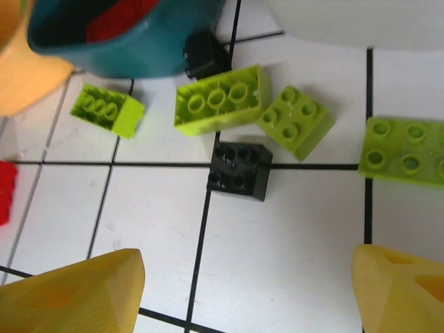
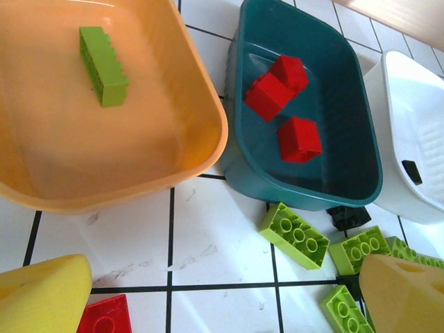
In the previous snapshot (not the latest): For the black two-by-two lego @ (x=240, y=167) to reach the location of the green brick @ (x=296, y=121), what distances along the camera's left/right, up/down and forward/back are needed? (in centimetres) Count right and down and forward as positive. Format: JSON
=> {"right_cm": 3.2, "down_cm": -2.6, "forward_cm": -0.6}
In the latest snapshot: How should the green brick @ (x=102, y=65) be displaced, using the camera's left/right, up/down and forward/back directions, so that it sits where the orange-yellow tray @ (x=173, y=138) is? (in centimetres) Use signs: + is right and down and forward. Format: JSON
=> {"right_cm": 5.4, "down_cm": 5.8, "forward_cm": 3.5}
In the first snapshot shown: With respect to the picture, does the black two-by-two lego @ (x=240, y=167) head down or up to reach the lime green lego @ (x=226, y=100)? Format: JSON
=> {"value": "up"}
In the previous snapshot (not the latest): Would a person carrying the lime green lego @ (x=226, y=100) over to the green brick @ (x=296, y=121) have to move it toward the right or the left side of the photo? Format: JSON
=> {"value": "right"}
